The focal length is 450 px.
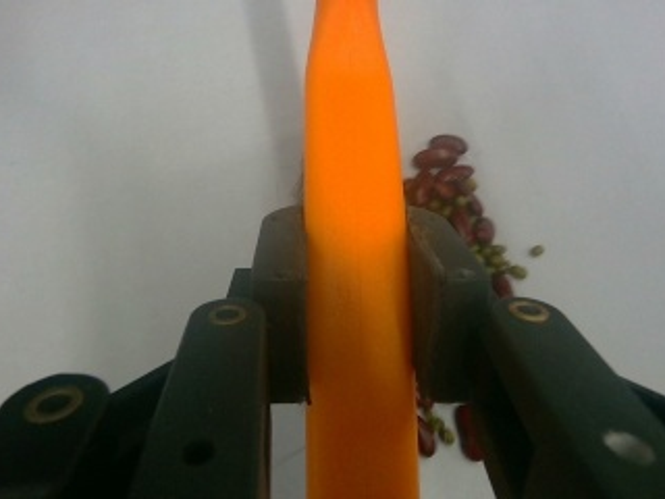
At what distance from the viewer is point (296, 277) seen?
75 mm

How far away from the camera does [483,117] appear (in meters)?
0.179

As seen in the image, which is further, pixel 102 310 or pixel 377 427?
pixel 102 310

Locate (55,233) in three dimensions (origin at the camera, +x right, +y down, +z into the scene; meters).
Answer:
(-0.104, -0.006, 0.165)

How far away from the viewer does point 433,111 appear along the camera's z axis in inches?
7.07

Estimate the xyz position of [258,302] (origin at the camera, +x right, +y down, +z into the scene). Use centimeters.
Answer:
(-1.2, 0.9, 7.6)

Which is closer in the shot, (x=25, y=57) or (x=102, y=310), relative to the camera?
(x=102, y=310)

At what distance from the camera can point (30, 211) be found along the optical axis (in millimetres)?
168

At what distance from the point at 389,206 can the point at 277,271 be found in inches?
0.98

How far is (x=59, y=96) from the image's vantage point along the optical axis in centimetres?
18.0

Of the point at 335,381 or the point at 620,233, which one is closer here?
the point at 335,381

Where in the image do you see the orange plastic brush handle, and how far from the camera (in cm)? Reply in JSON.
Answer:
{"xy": [358, 271], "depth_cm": 8.4}

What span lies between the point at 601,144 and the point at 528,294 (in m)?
0.068

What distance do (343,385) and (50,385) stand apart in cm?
4.7

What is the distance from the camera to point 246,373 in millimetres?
59

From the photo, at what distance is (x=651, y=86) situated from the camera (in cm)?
18.3

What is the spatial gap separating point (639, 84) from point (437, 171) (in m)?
0.091

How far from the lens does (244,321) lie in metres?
0.071
